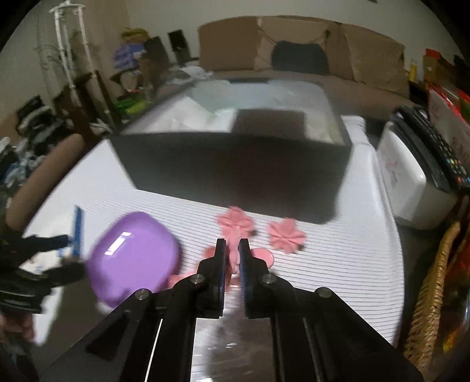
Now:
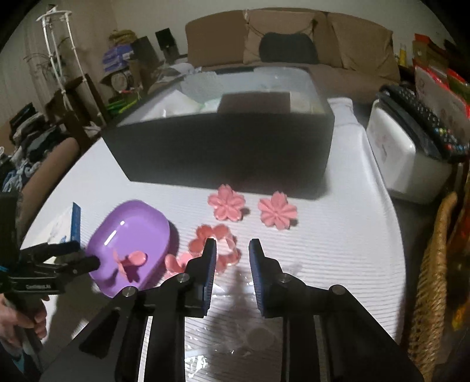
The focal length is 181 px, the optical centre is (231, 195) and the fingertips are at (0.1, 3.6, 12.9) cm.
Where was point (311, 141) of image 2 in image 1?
[324, 166]
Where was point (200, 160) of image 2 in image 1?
[210, 178]
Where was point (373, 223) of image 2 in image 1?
[377, 250]
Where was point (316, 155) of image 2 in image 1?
[328, 181]
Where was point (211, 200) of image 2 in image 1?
[220, 220]
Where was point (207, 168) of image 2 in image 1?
[217, 186]
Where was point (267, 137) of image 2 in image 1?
[281, 162]
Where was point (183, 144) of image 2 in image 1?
[192, 160]
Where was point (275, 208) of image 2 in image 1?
[284, 234]
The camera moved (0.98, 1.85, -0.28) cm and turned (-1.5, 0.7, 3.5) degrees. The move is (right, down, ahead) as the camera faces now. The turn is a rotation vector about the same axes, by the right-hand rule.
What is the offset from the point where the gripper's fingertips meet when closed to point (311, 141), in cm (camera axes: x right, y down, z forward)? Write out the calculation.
In image 1: (324, 166)
Lens distortion: too large to triangulate
Depth by eye ≈ 15.7 cm
Right of the camera ≈ 7.7 cm
Down from the camera ≈ -5.2 cm
From the fingertips = (right, down, depth) − fingertips = (7.7, -5.2, 15.7) − (0.1, 3.6, 12.9) = (7.6, -8.8, 2.8) cm
Would the fingertips close on that exact spot? no
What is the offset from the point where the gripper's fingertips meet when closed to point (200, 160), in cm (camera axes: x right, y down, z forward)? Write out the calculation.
In image 1: (210, 178)
Lens distortion: small
Corrected for the turn = (210, 178) rotated by (1.5, -0.7, -3.5) degrees = (207, 175)
Disparity in y = 175 − 160 = 15 px
Pixels from centre = 175 − 195 = -20 px
Depth = (focal length × move down − pixels from centre × move ahead) ÷ disparity = (181 × 1.85 − (-20) × (-0.28)) ÷ 15 = (334.85 − 5.6) ÷ 15 = 329.25 ÷ 15 = 21.9 cm
Right of the camera = (x − centre x) × depth ÷ focal length = (200 − 231) × 21.9 ÷ 181 = -3.8 cm
Down from the camera = (y − centre y) × depth ÷ focal length = (160 − 195) × 21.9 ÷ 181 = -4.2 cm
From the fingertips = (right, down, depth) − fingertips = (-3.8, -4.2, 21.9) − (0.1, 3.6, 12.9) = (-3.9, -7.8, 9.0) cm
Would the fingertips close on that exact spot? no
